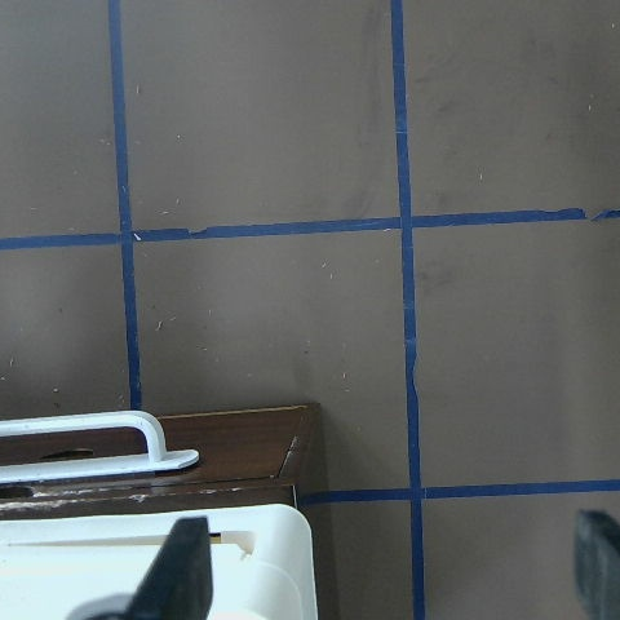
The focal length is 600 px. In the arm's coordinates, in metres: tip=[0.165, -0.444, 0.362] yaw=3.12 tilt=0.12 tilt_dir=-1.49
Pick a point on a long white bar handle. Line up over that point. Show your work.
Long white bar handle: at (155, 459)
Spot straight below the gripper: (367, 383)
Error right in the picture ≈ -0.130 m
Error up in the picture ≈ -0.026 m
Picture right, in the arm's axes = (cos(yaw), sin(yaw)) = (cos(3.12), sin(3.12)) = (-1.000, 0.022)
Picture up, in the arm's axes = (-sin(yaw), cos(yaw)) = (-0.022, -1.000)
Move = error right × picture right + error up × picture up = -0.130 × (-1.000, 0.022) + (-0.026) × (-0.022, -1.000) = (0.131, 0.023) m
Goal = tip + move = (0.165, -0.444) + (0.131, 0.023) = (0.296, -0.421) m
Length of the move = √(0.131² + 0.023²) = 0.133 m
Lined up before the move (within 0.02 m)? 0.133 ≥ 0.02, so no
